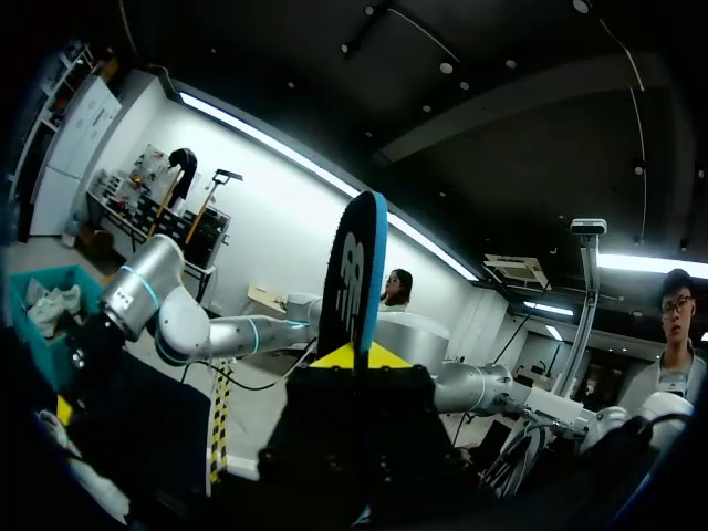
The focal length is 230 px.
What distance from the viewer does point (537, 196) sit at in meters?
2.28

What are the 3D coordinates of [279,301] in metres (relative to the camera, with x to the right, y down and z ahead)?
(-1.032, 0.527, 2.889)

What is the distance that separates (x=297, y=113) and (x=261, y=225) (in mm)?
1622

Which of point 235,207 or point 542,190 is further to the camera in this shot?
point 235,207

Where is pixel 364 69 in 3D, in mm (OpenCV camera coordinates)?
(63, -2036, 1854)

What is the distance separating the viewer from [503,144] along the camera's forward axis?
1951 mm

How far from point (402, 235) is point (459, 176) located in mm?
1382

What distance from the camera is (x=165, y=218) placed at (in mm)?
2070

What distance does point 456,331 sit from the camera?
454.6 cm

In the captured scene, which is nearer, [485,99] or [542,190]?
[485,99]

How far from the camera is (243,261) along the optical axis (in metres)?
2.84

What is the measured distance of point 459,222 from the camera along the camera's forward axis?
12.631ft

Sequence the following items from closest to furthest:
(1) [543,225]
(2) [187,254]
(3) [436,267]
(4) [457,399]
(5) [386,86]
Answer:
(4) [457,399]
(5) [386,86]
(2) [187,254]
(1) [543,225]
(3) [436,267]

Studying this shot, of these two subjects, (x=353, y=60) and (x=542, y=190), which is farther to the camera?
(x=542, y=190)

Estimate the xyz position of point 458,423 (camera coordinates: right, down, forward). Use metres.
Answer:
(1.608, 2.611, 2.826)

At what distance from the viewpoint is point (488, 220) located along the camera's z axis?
3394mm

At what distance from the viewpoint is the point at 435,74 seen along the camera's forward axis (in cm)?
157.9

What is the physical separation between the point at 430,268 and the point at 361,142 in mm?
2492

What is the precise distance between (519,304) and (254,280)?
545.7 centimetres

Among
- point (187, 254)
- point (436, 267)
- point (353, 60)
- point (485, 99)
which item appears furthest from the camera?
point (436, 267)

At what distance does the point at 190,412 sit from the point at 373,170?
128.92 inches

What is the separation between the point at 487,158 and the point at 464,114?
93.7 centimetres

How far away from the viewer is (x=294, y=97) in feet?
8.51
